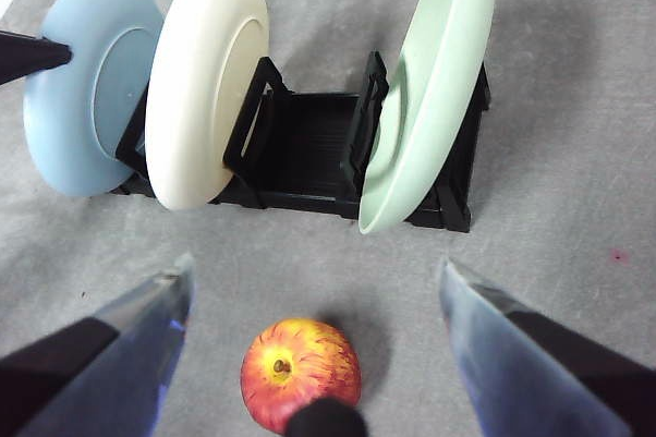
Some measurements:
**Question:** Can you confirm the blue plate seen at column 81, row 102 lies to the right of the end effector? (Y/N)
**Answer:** N

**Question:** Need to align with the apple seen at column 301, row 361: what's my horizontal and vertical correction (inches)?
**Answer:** 0.4 in left and 5.3 in down

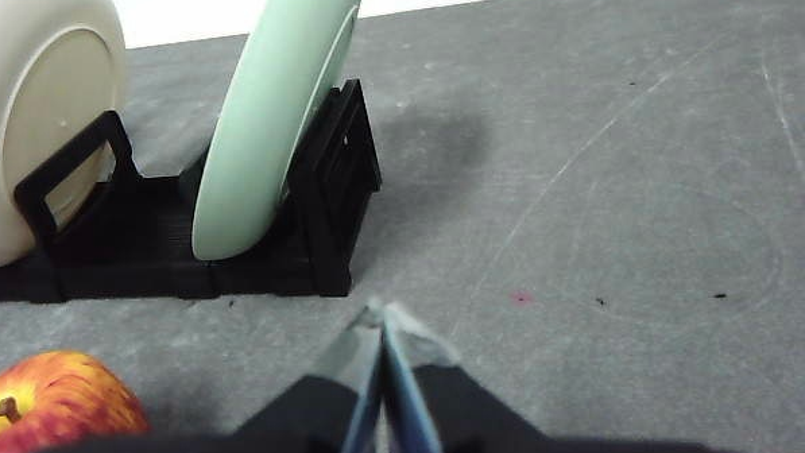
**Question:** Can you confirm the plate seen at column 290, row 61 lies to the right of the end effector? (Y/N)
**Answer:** N

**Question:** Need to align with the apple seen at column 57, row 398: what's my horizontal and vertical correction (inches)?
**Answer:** 4.4 in left and 2.6 in down

